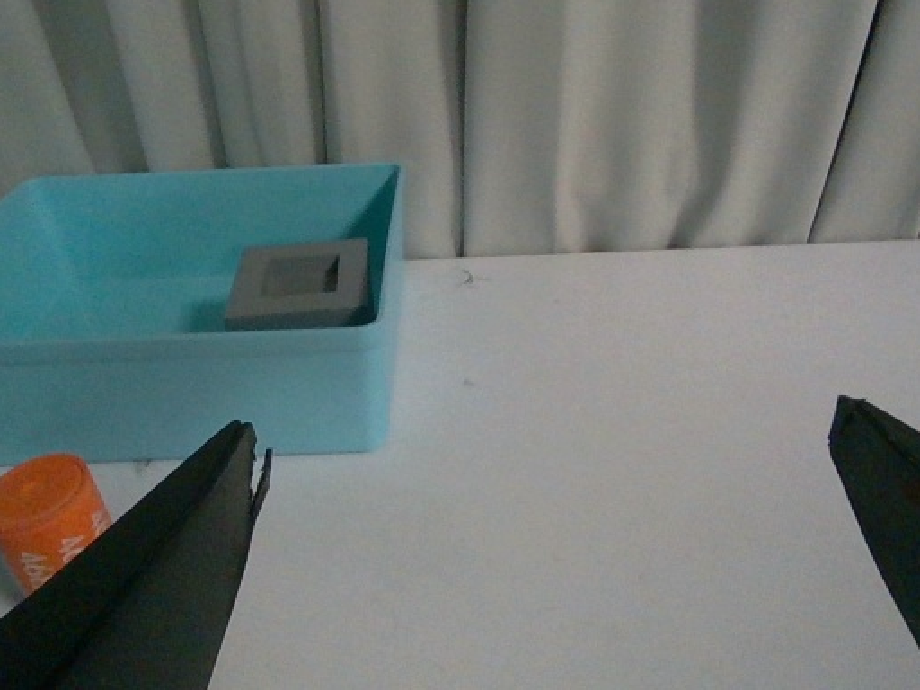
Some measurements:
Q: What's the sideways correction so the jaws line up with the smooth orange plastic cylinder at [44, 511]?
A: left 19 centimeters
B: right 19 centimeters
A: A
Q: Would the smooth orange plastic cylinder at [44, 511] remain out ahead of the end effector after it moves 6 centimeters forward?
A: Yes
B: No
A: A
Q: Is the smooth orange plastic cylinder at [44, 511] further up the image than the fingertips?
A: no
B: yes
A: A
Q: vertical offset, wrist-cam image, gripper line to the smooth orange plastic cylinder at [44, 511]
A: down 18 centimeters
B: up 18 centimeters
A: A
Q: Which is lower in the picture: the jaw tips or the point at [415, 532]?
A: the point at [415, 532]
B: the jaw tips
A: A
